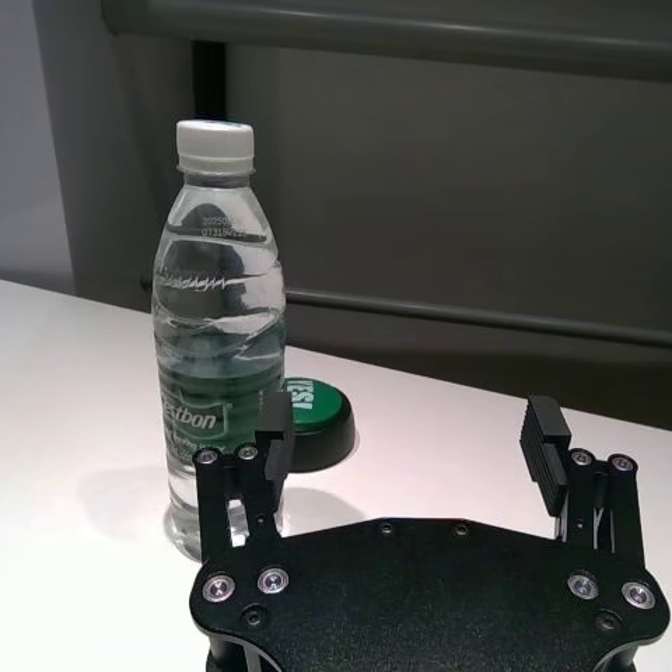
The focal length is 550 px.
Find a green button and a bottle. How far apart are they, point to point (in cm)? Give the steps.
Green button: pixel (315, 399), depth ≈ 39.1 cm
Bottle: pixel (219, 294), depth ≈ 22.5 cm
Offset across the image ≈ 6.4 cm
Depth offset = 39.1 - 22.5 = 16.6 cm
Straight-line distance = √(offset across the image² + depth offset²) = √(6.4² + 16.6²) = 17.8 cm
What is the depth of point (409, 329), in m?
1.038
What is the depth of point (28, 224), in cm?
67.5
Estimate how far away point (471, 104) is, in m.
0.847
